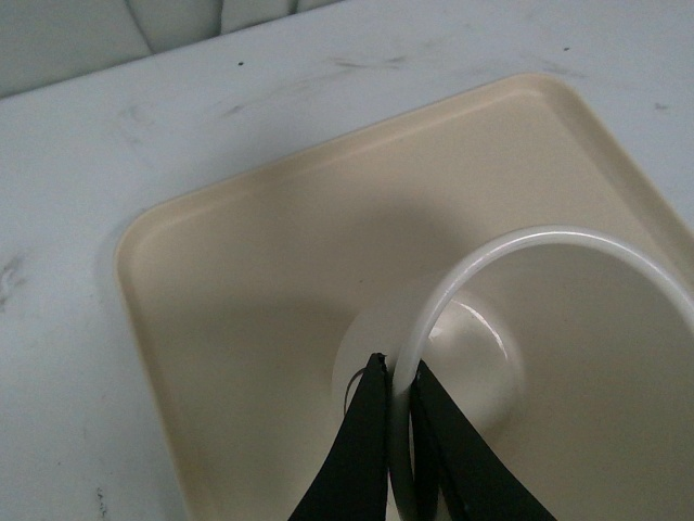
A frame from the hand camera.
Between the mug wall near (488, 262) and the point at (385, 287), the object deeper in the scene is the point at (385, 287).
